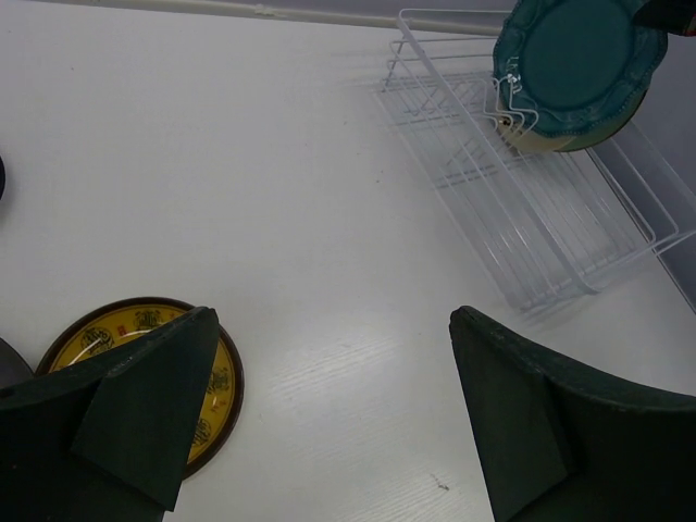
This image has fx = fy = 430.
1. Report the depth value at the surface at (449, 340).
18.1 inches
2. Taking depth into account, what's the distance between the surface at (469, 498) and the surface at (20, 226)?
18.2 inches
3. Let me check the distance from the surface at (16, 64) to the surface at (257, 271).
12.6 inches
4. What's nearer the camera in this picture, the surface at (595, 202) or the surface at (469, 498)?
The surface at (469, 498)
